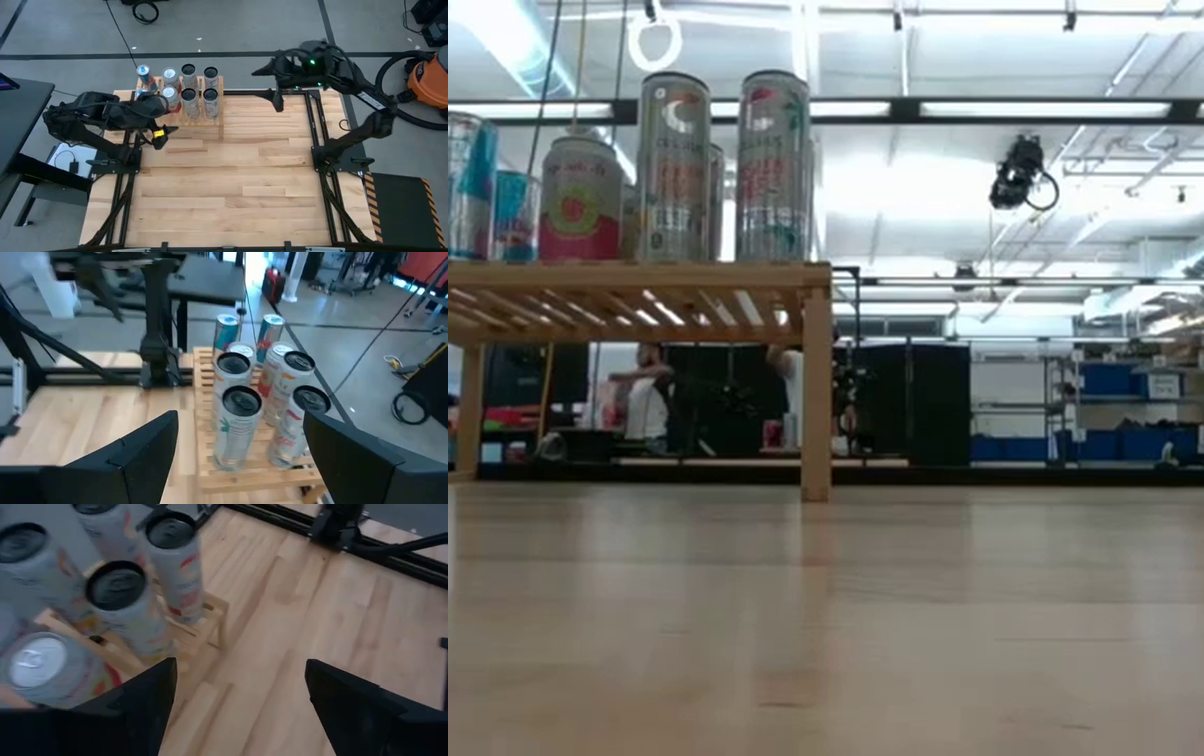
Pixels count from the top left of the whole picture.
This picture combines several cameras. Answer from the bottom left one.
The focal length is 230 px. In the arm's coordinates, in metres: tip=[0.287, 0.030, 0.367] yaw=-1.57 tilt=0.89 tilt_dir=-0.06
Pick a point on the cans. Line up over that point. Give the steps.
Cans: pixel (129, 609)
Spot straight below the gripper: (219, 743)
Gap right in the image ≈ -0.088 m
Gap up in the image ≈ 0.076 m
Image right, in the arm's axes = (cos(yaw), sin(yaw)) = (cos(-1.57), sin(-1.57)) = (0.001, -1.000)
Image up, in the arm's axes = (-sin(yaw), cos(yaw)) = (1.000, 0.001)
Move = gap right · image right + gap up · image up = -0.088 · (0.001, -1.000) + 0.076 · (1.000, 0.001) = (0.076, 0.088) m
Target = tip + move = (0.287, 0.030) + (0.076, 0.088) = (0.363, 0.118) m
Distance to move = √(0.076² + 0.088²) = 0.116 m
Lined up before moving (within 0.02 m)? 0.116 ≥ 0.02, so no
